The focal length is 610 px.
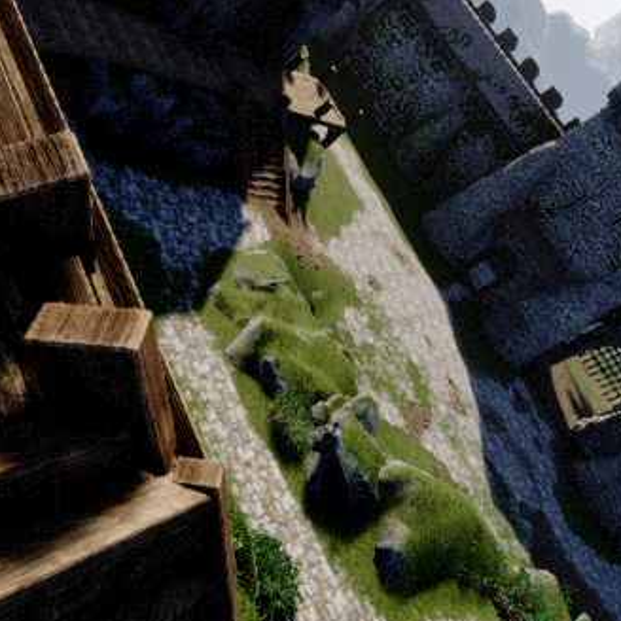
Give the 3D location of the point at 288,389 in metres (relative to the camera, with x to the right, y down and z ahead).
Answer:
(-0.79, 2.44, 19.68)

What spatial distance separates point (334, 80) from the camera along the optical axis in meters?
47.9

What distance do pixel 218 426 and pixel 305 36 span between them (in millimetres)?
19019

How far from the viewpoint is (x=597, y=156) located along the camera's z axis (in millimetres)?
39658

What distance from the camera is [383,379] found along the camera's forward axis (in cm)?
2962

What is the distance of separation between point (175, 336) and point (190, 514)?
1644cm

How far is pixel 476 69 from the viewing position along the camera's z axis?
4549 centimetres

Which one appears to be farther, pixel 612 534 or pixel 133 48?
pixel 612 534

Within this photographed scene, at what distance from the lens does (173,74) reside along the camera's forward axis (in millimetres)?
21326

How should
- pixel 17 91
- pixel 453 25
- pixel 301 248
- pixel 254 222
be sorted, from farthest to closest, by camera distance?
pixel 453 25
pixel 301 248
pixel 254 222
pixel 17 91

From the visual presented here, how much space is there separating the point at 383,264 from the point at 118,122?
66.2ft

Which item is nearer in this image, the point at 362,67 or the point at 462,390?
the point at 462,390

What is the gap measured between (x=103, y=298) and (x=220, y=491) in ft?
2.39

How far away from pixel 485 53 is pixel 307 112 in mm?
22721

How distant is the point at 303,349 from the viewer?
20.9 meters

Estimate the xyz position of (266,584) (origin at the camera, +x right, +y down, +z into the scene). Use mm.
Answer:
(-1094, 6152, 14188)

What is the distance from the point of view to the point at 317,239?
103 ft

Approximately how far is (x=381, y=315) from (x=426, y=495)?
13.8 metres

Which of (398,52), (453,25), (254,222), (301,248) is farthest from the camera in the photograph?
(398,52)

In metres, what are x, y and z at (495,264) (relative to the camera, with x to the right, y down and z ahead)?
(14.78, -4.04, 51.73)

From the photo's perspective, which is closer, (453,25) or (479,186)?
(479,186)

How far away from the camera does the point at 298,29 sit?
26.1 m

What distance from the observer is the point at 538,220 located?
4189 centimetres
